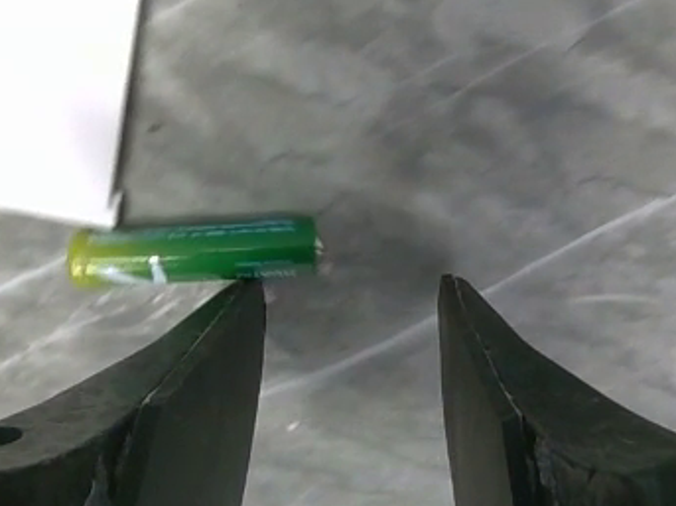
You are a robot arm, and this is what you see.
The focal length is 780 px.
**Question:** how long is the slim green battery located at (263, 249) actually, not in the image
**Answer:** about 1.8in

**Question:** Quick one: depth of the slim green battery located at (263, 249)?
**Answer:** about 5.4in

